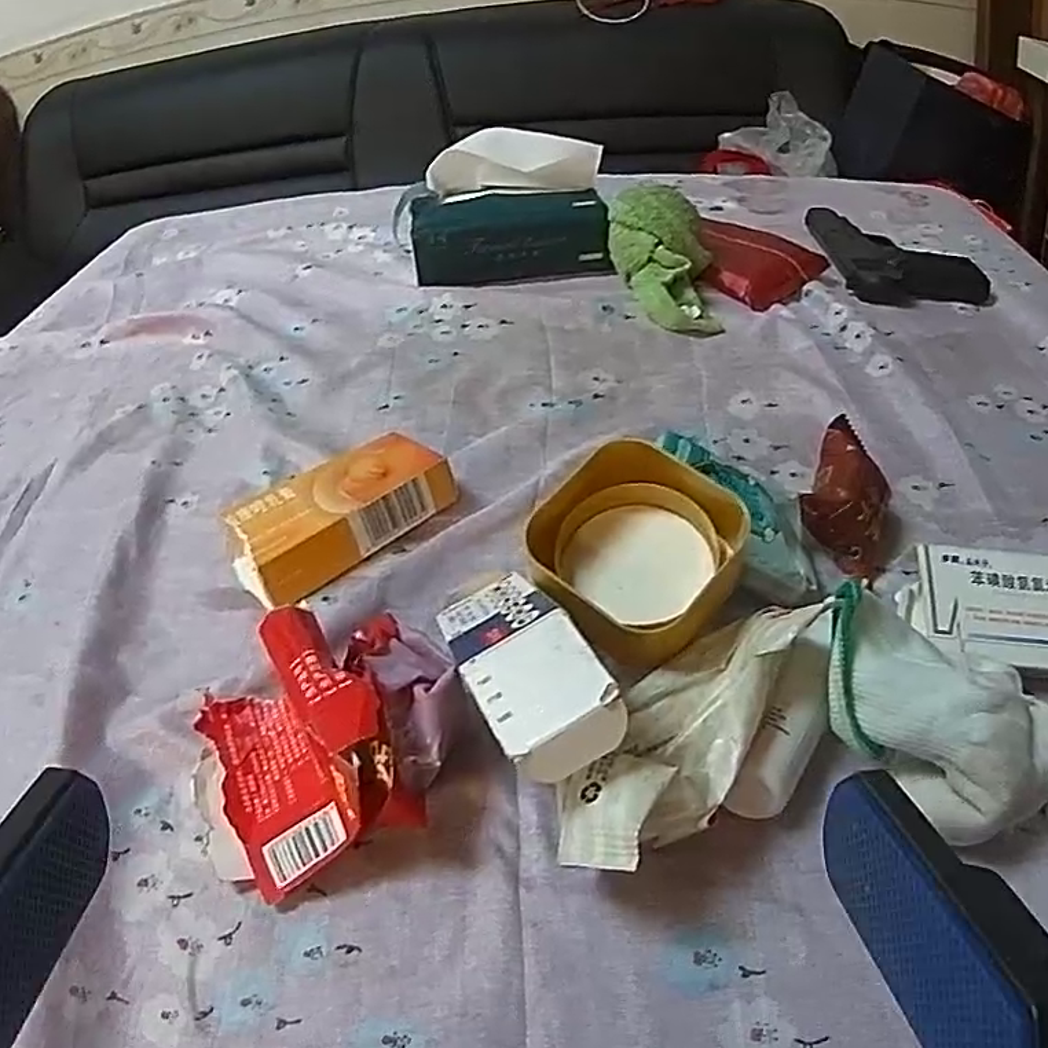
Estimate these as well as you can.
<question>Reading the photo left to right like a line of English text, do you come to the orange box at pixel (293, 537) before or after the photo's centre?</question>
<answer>Before</answer>
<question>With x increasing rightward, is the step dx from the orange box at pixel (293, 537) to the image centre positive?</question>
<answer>Yes</answer>
